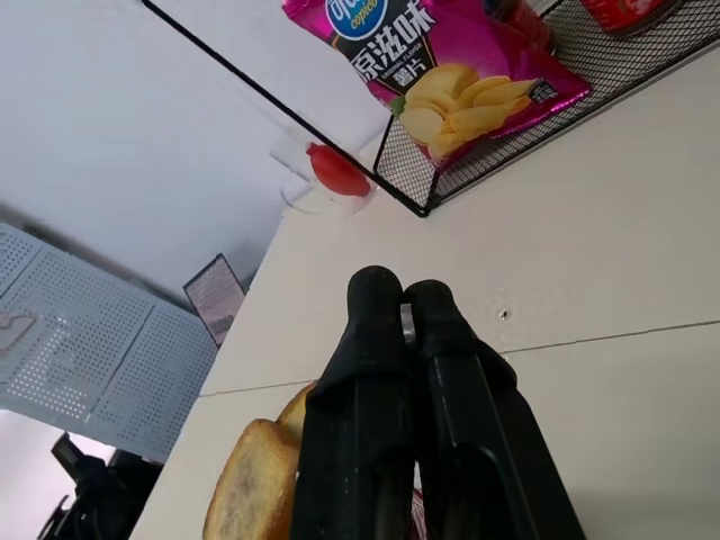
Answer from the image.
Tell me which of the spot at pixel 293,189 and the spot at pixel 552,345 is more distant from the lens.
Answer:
Probably the spot at pixel 293,189.
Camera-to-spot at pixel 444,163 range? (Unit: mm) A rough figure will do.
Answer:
Approximately 379 millimeters.
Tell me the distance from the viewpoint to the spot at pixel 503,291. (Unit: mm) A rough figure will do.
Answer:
About 266 millimeters.
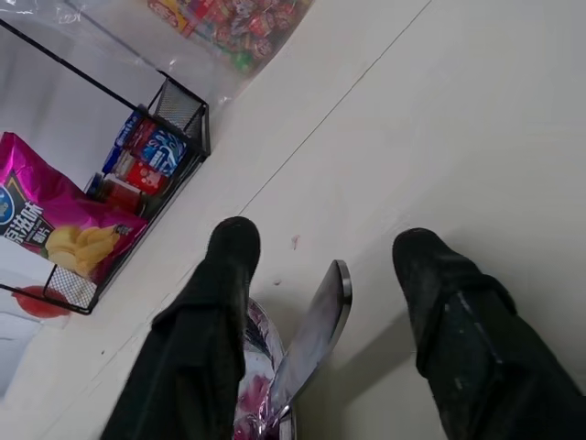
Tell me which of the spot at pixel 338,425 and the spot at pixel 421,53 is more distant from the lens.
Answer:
Probably the spot at pixel 421,53.
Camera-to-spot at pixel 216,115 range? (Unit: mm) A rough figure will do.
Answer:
Approximately 461 millimeters.
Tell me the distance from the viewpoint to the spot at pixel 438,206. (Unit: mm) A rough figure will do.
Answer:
About 123 millimeters.
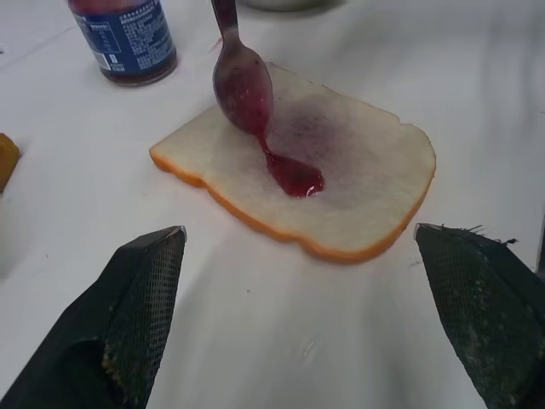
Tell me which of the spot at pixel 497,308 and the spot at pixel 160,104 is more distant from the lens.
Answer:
Probably the spot at pixel 160,104.
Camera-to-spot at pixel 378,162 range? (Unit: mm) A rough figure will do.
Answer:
Approximately 169 millimeters.
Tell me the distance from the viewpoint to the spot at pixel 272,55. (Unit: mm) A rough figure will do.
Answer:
About 254 millimeters.
